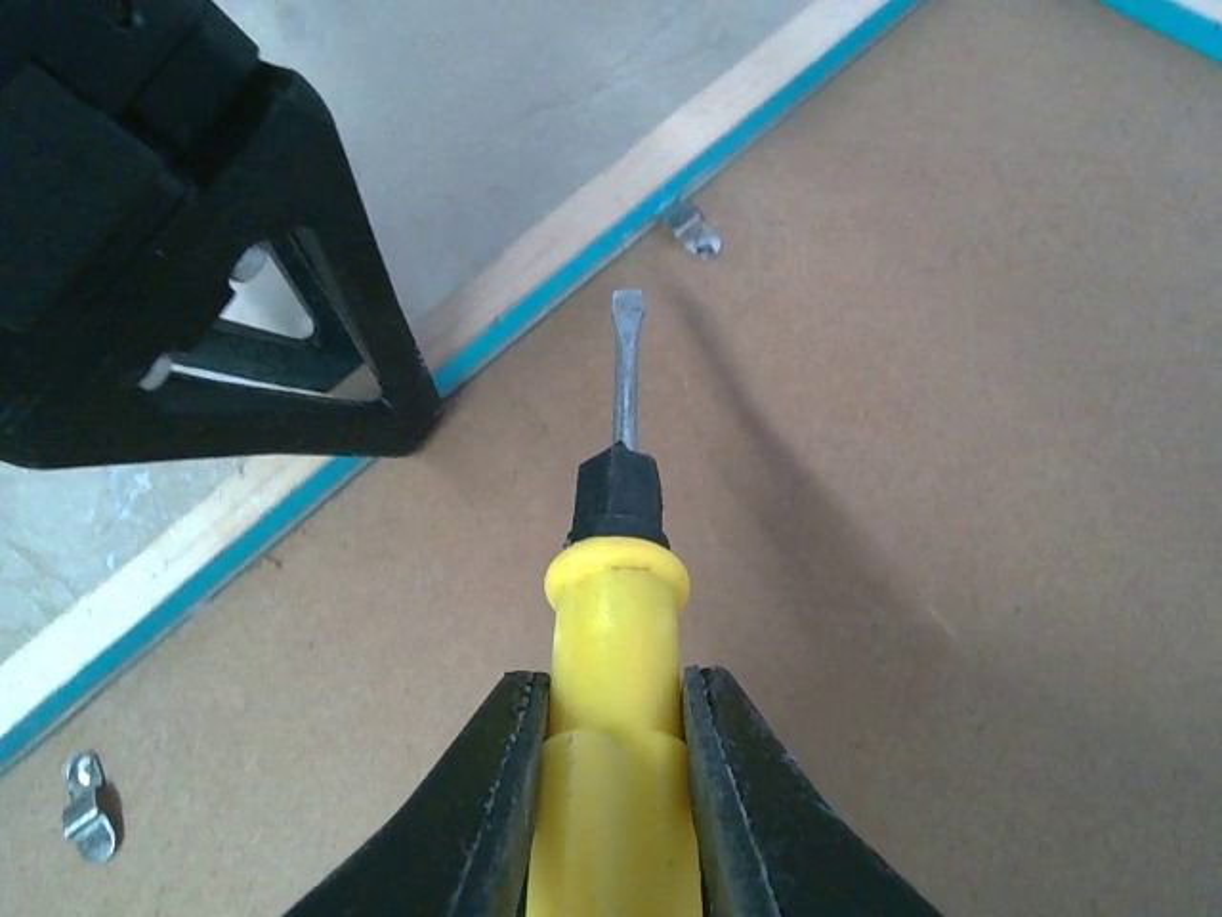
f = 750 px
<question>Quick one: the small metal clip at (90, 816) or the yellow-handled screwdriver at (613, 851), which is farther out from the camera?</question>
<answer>The small metal clip is further.</answer>
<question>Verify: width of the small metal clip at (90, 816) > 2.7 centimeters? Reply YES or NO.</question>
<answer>NO</answer>
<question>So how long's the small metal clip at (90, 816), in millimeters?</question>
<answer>Somewhere around 22 millimeters.</answer>
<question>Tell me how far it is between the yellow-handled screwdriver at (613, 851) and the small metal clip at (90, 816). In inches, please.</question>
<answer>They're about 5.7 inches apart.</answer>
